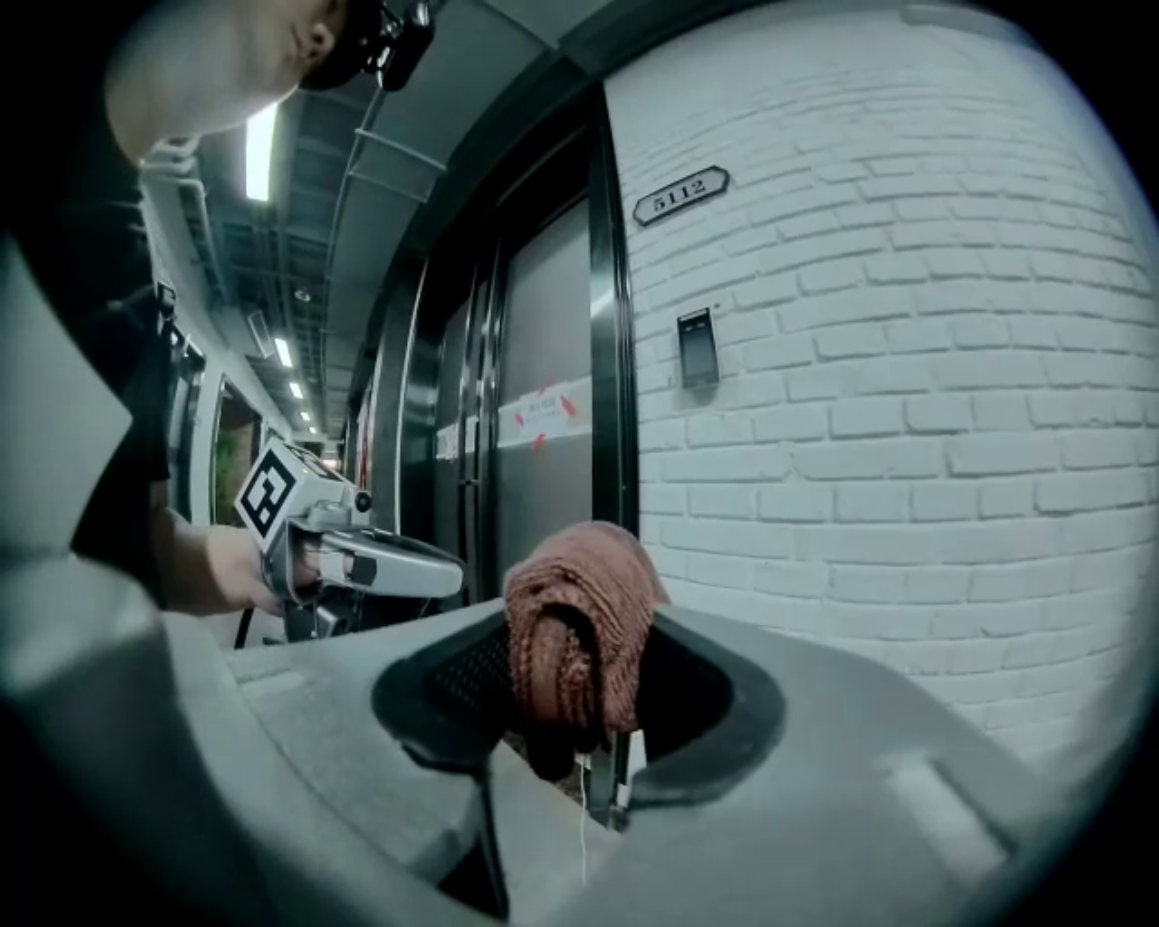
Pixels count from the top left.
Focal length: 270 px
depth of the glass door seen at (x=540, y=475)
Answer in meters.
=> 1.080
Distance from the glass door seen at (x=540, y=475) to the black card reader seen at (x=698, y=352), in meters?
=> 0.762
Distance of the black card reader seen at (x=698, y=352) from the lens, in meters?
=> 0.475
